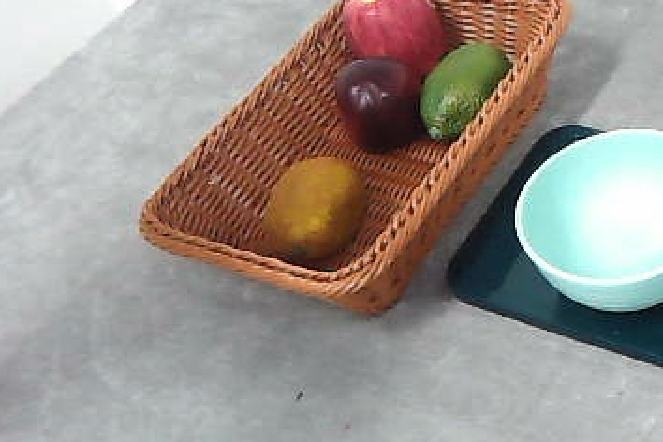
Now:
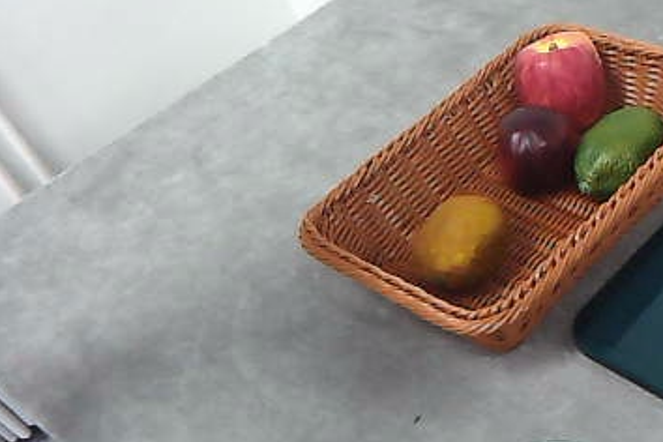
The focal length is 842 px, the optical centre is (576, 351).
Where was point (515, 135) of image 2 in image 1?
[354, 90]
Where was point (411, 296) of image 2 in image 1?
[267, 269]
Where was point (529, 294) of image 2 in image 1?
[390, 246]
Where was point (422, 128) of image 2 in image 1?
[255, 99]
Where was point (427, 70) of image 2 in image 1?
[259, 44]
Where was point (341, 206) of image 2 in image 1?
[181, 192]
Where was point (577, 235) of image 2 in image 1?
[431, 179]
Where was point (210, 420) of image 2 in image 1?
[80, 437]
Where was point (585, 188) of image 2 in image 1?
[436, 134]
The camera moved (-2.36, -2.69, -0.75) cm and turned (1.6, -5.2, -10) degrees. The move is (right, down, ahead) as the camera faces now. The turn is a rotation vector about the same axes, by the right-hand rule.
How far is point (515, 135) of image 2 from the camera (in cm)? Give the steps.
Match in image 1: (354, 90)
Lens distortion: small
With the camera's turn undone = (354, 90) rotated by (-1.6, 5.2, 10) degrees = (480, 93)
Shift in y = 93 - 135 = -42 px
Pixels from centre = 93 - 351 = -258 px
Depth = (focal length * move down - pixels from centre * move ahead) / shift = (842 * (-2.69) - (-258) * (-0.75)) / (-42) = (-2264.98 - 193.5) / (-42) = -2458.48 / (-42) = 58.5 cm
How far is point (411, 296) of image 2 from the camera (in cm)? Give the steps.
Match in image 1: (267, 269)
Lens distortion: small
With the camera's turn undone = (267, 269) rotated by (-1.6, 5.2, 10) degrees = (368, 250)
Shift in y = 250 - 296 = -46 px
Pixels from centre = 250 - 351 = -101 px
Depth = (focal length * move down - pixels from centre * move ahead) / shift = (842 * (-2.69) - (-101) * (-0.75)) / (-46) = (-2264.98 - 75.75) / (-46) = -2340.73 / (-46) = 50.9 cm
